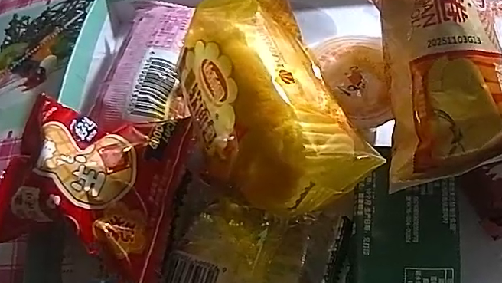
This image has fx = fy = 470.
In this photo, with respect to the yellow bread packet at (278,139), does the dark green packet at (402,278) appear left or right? right
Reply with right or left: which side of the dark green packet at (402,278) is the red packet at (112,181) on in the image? left
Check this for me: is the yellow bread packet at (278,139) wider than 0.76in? yes
